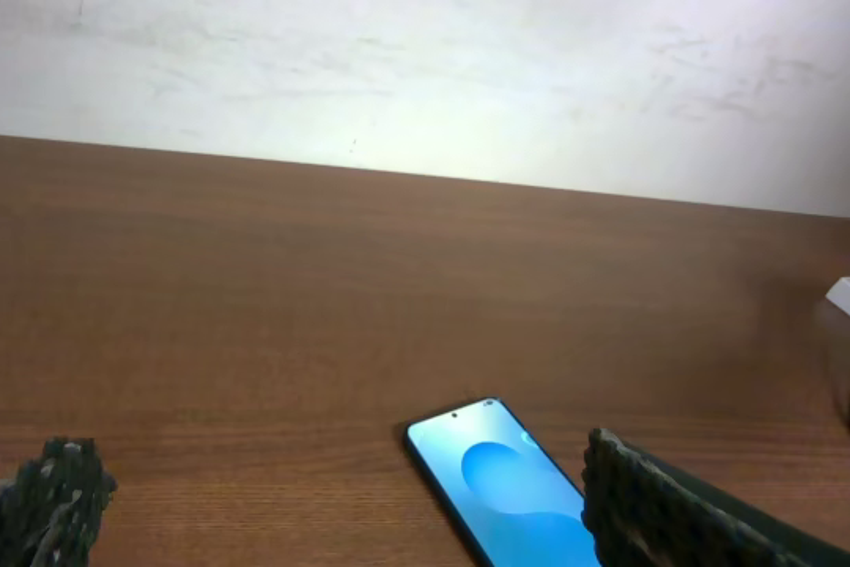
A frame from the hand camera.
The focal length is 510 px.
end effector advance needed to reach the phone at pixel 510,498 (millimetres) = 127
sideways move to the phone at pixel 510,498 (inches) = right 3.5
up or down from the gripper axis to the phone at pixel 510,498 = down
